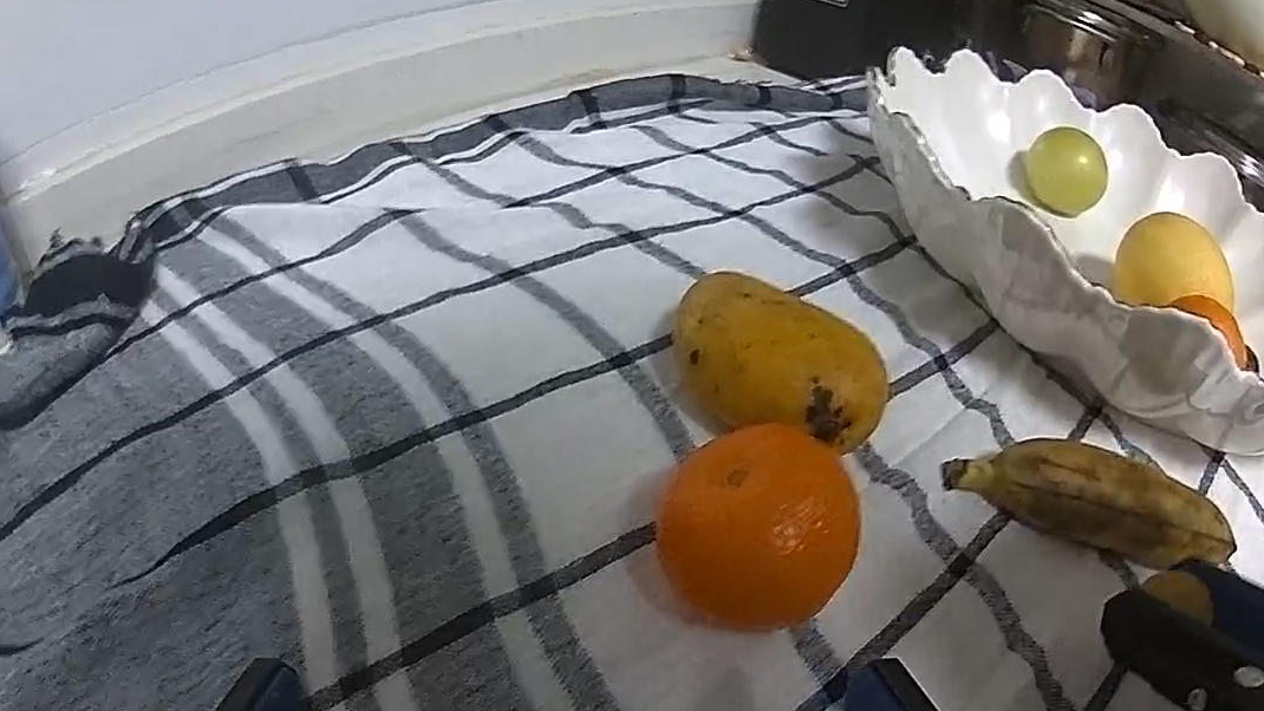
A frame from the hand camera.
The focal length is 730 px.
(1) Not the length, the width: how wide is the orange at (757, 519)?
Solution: ~45 millimeters.
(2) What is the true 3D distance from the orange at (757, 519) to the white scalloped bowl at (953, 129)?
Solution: ~300 millimeters.
